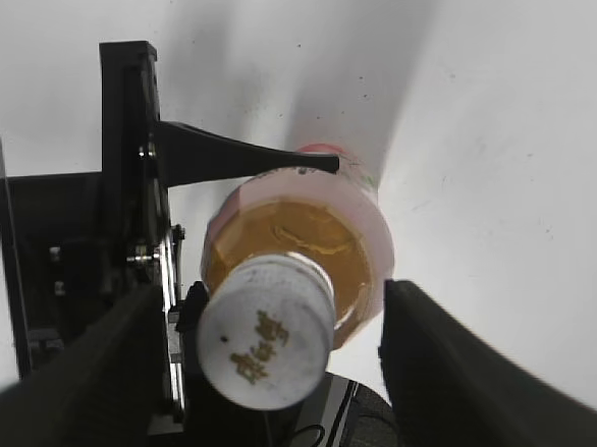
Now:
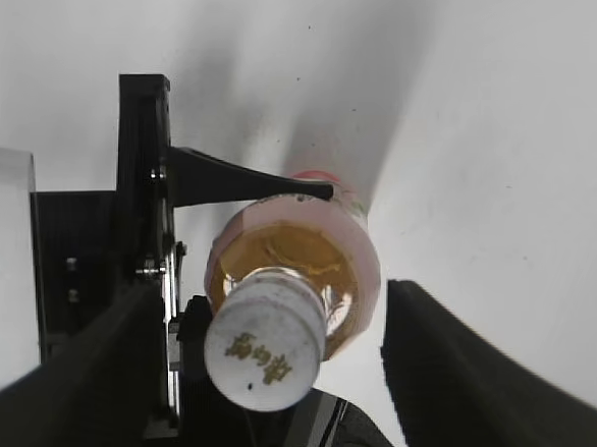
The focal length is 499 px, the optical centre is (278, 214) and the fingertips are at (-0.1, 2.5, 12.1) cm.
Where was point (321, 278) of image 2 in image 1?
[329, 259]
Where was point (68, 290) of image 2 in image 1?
[54, 282]
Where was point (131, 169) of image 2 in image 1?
[118, 147]
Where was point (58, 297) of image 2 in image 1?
[44, 290]
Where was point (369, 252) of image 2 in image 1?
[380, 228]
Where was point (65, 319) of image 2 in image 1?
[53, 313]
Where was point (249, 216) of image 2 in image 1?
[246, 193]
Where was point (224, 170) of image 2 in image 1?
[220, 145]
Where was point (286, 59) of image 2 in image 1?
[285, 25]
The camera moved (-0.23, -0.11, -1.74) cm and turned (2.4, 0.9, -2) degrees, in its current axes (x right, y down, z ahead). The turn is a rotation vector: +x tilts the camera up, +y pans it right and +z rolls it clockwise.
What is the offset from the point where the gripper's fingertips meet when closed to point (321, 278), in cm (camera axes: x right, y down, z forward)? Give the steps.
Match in image 1: (329, 259)
Lens distortion: small
Without the rotation = (329, 259) rotated by (-2.4, -0.9, 2) degrees = (319, 282)
Shift in y = 282 - 278 = 4 px, too small to triangulate
Depth by eye ≈ 15.0 cm
Right of the camera = (x - centre x) * depth / focal length = (321 - 278) * 15.0 / 499 = 1.3 cm
Down from the camera = (y - centre y) * depth / focal length = (278 - 214) * 15.0 / 499 = 1.9 cm
Offset = (right, down, depth) - fingertips = (1.3, 1.9, 15.0) - (-0.1, 2.5, 12.1) = (1.4, -0.6, 2.9) cm
Would the fingertips close on that exact spot? no
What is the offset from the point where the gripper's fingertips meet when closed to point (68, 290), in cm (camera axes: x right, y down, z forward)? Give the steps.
Match in image 1: (54, 282)
Lens distortion: small
Without the rotation = (54, 282) rotated by (-2.4, -0.9, 2) degrees = (40, 296)
Shift in x = 40 - 68 = -28 px
Pixels from centre = 40 - 278 = -238 px
Depth = (focal length * move right - pixels from centre * move ahead) / shift = (499 * (-0.23) - (-238) * (-1.74)) / (-28) = (-114.77 - 414.12) / (-28) = -528.89 / (-28) = 18.9 cm
Right of the camera = (x - centre x) * depth / focal length = (68 - 278) * 18.9 / 499 = -8.0 cm
Down from the camera = (y - centre y) * depth / focal length = (290 - 214) * 18.9 / 499 = 2.9 cm
Offset = (right, down, depth) - fingertips = (-8.0, 2.9, 18.9) - (-0.1, 2.5, 12.1) = (-7.9, 0.4, 6.8) cm
Would the fingertips close on that exact spot? no
